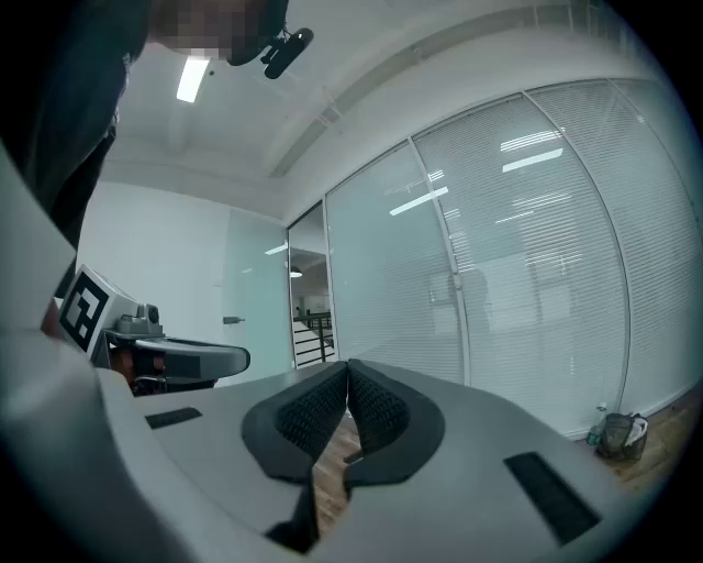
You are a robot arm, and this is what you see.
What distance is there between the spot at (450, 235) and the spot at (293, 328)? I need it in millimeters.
Straight line: 2223 mm.
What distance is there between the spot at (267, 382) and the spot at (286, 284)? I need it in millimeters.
Straight line: 2490 mm.
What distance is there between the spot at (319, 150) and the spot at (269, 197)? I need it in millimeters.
Straight line: 1150 mm.
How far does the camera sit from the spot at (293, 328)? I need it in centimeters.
It's 229.9 cm away.
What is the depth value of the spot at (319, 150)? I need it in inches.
It's 85.5 in away.
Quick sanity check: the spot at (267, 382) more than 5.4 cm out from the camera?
yes
